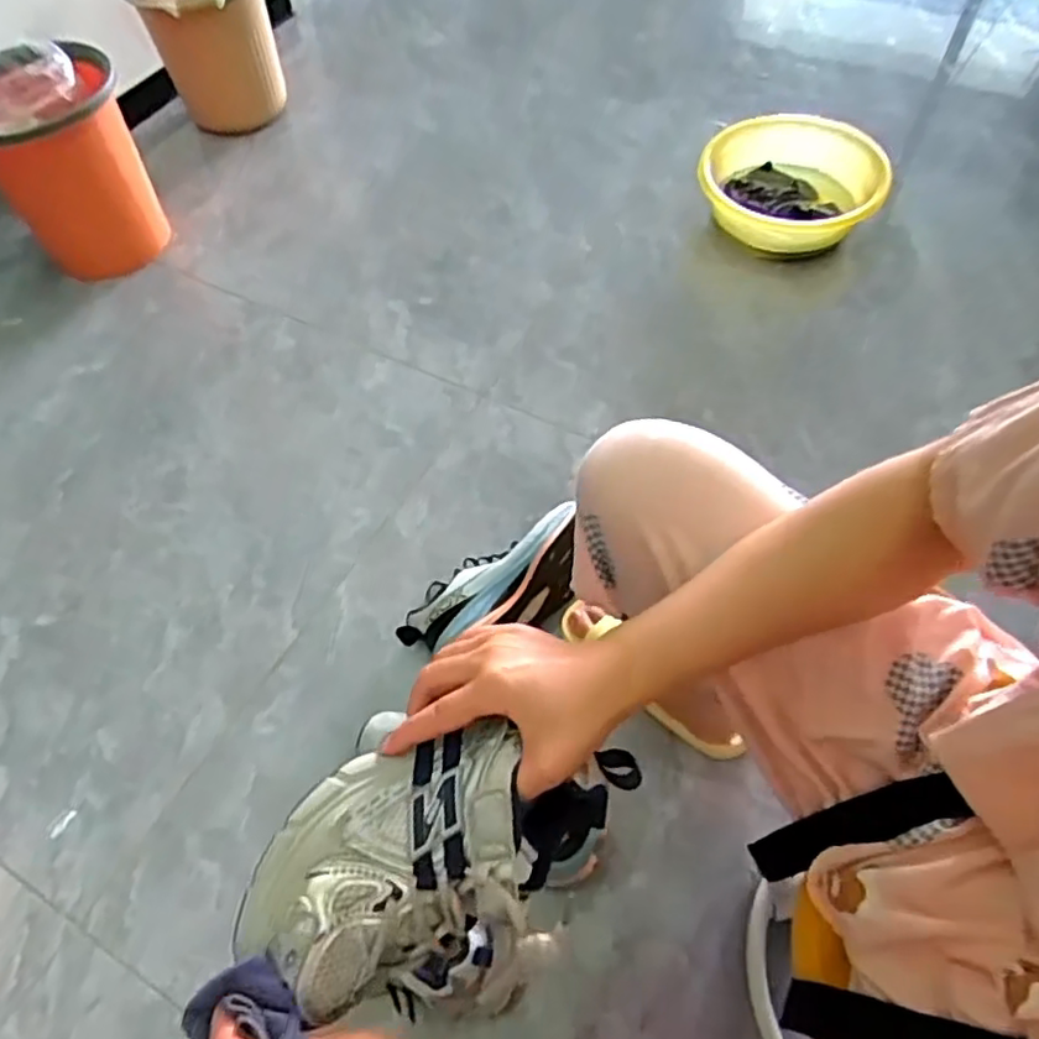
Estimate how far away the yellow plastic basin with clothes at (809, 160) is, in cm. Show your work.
Opposite edges: (698, 183), (893, 183)
Physical size ≈ 31.5 cm
Apparent size = 893 - 698 = 195 px
Focal length ≈ 770 px
Distance from the camera = focal length * physical size / apparent size = 770 * 31.5 / 195 = 124.4 cm
